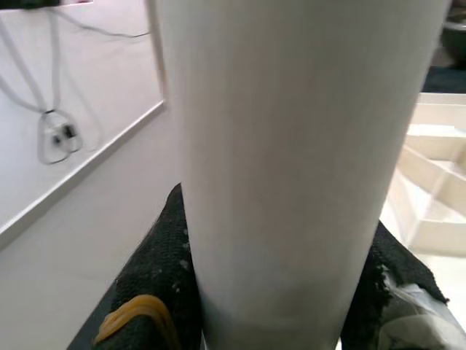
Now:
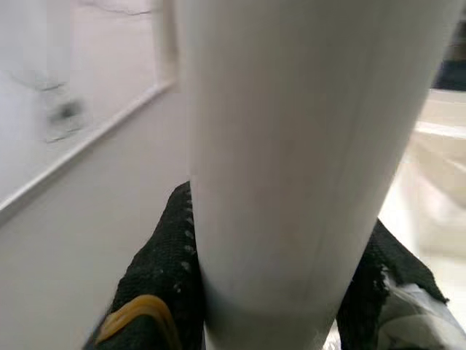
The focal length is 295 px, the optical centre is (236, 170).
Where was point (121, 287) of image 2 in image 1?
on the gripper
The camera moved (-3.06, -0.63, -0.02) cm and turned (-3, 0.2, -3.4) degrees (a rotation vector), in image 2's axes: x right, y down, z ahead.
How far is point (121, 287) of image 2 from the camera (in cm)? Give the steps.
Same point in image 1: it moves with the camera, so can't triangulate
Estimated depth: about 5.6 cm
